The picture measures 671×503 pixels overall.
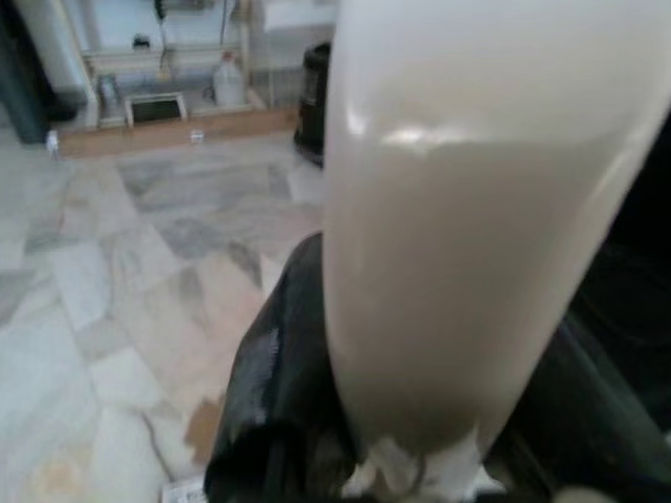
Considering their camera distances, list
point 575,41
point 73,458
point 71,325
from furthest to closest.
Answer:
1. point 71,325
2. point 73,458
3. point 575,41

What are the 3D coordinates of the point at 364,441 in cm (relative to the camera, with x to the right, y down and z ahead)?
(0.4, 2.9, 6.6)

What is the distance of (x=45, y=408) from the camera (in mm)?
905

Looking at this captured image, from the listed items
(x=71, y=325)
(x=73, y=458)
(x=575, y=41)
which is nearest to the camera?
(x=575, y=41)

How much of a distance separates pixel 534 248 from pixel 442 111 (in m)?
0.021

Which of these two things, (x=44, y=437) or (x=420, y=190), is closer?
(x=420, y=190)

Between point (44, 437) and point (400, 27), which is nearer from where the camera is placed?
point (400, 27)

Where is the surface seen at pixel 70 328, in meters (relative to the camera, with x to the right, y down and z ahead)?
(-0.657, 0.191, 1.062)

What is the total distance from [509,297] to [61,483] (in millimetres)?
1012

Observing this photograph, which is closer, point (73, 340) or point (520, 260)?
point (520, 260)

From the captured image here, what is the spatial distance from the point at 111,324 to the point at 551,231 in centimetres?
119.9

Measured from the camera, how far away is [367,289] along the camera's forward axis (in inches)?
2.53

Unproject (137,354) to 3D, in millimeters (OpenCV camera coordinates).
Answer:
(-467, 244, 1013)

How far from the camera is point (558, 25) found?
4.9cm

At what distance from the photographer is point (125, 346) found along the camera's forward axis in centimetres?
102.9

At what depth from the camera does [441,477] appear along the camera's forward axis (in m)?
0.067

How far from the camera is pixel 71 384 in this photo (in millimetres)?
948

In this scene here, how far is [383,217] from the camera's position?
58 millimetres

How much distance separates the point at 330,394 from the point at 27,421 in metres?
1.086

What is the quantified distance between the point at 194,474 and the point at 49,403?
0.369 meters

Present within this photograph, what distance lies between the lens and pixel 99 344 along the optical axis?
40.58 inches

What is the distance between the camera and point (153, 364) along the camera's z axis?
99.7 cm

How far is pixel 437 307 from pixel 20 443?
3.549 ft
